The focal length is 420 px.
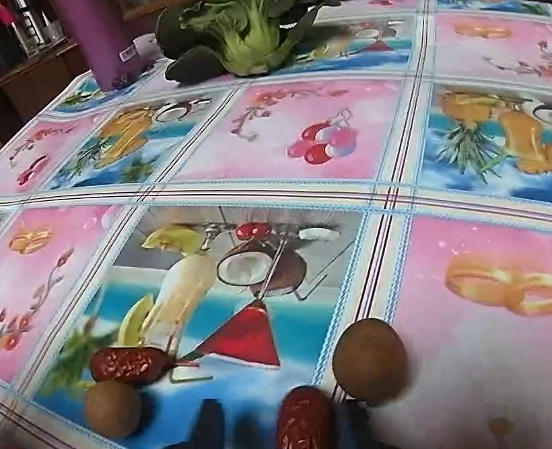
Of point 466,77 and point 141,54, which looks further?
point 141,54

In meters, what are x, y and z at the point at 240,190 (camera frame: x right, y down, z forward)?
(-0.018, -0.018, 0.216)

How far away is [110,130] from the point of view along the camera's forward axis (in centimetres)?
34.3

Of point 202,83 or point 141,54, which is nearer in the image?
point 202,83

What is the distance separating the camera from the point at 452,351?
0.12 m

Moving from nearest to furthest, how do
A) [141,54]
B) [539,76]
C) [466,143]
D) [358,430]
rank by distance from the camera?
[358,430]
[466,143]
[539,76]
[141,54]

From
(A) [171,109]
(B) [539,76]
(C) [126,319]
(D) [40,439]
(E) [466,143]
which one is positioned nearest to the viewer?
(D) [40,439]

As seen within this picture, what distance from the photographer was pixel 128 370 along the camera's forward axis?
13.5cm

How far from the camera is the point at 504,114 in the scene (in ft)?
0.72

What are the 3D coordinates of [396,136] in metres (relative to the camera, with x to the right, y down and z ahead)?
(0.066, -0.050, 0.220)

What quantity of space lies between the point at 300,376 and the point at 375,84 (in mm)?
217

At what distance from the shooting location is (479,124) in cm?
21.5

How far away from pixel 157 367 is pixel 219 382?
0.078 ft

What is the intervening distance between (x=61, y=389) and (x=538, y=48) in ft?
1.34

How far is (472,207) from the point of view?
6.59 inches

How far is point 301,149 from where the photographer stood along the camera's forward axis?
0.23 meters

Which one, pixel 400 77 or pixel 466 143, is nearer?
pixel 466 143

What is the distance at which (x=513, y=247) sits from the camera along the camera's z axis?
5.79 inches

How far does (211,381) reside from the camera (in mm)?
137

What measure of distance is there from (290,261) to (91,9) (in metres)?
0.40

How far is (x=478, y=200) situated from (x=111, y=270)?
178mm

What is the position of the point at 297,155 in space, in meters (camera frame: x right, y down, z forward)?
(0.012, -0.038, 0.227)

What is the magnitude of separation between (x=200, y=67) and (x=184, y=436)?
313 mm
